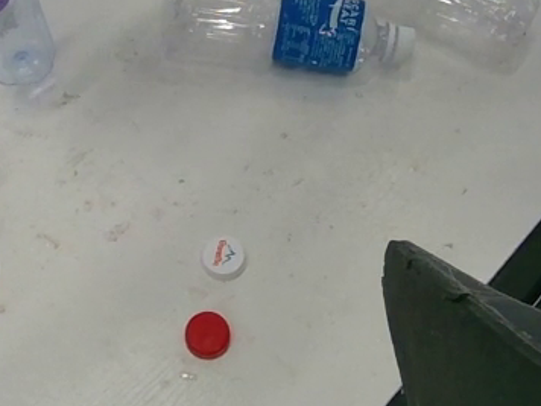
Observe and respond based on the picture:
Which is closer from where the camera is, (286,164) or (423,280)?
(423,280)

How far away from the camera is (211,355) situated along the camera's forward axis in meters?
0.46

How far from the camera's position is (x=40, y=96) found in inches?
21.65

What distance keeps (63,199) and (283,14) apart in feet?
0.77

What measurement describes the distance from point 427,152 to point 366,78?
87 millimetres

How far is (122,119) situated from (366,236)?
8.76 inches

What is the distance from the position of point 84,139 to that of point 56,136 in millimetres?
23

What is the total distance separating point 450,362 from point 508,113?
508mm

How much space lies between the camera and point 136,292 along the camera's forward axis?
0.48 meters

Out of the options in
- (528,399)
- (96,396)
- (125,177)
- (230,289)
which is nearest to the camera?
(528,399)

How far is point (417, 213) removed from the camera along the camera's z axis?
1.731ft

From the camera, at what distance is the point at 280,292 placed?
488 millimetres

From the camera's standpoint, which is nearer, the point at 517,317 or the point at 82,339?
the point at 517,317

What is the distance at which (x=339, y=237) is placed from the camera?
1.683ft

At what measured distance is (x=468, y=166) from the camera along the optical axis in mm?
551

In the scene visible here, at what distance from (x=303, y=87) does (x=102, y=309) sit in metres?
0.25

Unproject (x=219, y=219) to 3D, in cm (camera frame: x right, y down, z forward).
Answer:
(-4.0, 1.3, 51.1)

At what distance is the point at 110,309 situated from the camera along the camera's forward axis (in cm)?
47.2

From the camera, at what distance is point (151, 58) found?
57.7cm

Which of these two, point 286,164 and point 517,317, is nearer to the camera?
point 517,317

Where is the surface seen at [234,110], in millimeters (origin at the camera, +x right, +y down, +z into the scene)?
(-31, -79, 558)

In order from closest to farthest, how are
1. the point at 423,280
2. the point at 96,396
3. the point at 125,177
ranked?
the point at 423,280, the point at 96,396, the point at 125,177

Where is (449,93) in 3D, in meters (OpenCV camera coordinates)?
(0.153, -0.095, 0.583)
